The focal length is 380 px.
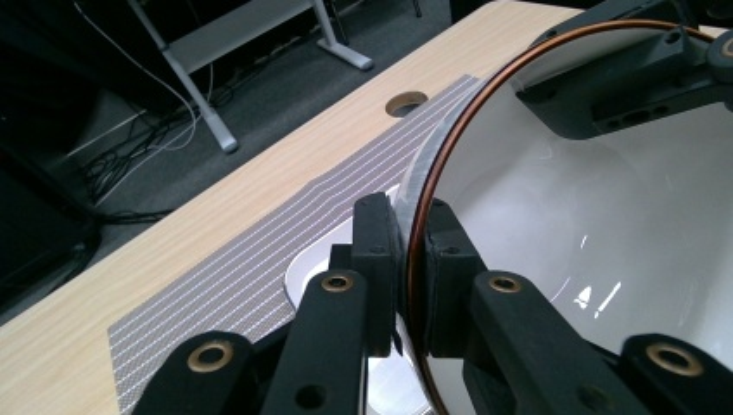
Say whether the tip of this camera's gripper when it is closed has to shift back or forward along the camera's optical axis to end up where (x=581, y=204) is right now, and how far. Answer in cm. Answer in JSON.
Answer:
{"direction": "forward", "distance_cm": 2.2}

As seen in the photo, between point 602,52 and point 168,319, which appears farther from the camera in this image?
point 168,319

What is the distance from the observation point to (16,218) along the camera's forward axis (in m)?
1.208

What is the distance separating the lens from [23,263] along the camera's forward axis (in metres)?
1.272

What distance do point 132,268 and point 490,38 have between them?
0.492m

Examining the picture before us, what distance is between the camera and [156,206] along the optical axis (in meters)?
1.550

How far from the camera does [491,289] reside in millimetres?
65

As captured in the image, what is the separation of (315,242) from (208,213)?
0.528ft

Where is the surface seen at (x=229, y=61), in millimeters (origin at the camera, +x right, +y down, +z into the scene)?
(-752, -801, 2044)

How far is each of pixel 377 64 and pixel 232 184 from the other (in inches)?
62.02

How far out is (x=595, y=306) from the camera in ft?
0.451

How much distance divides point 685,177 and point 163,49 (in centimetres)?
188.7

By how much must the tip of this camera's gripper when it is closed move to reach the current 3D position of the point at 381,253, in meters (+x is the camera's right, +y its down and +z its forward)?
(-0.007, 0.002, -0.038)

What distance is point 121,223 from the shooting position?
59.91 inches

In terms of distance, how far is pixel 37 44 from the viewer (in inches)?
59.42

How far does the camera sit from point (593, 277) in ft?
0.459

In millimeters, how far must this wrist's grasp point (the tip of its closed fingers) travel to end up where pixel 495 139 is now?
42

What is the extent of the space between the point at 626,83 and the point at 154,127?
228.2 centimetres

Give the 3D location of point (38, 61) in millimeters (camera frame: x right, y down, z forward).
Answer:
(-1419, -634, 1614)

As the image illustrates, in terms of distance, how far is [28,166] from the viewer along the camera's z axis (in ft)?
3.886

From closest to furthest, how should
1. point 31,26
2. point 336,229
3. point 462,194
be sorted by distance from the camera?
point 462,194 < point 336,229 < point 31,26

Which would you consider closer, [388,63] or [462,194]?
[462,194]

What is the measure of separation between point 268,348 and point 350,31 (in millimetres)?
2370

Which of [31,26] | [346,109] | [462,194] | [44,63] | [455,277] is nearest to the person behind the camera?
[455,277]

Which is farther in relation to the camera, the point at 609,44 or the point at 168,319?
the point at 168,319

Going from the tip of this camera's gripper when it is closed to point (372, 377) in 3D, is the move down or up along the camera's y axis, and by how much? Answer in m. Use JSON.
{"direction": "down", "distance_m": 0.101}

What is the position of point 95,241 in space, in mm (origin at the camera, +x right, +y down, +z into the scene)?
(-1061, 131, 1459)
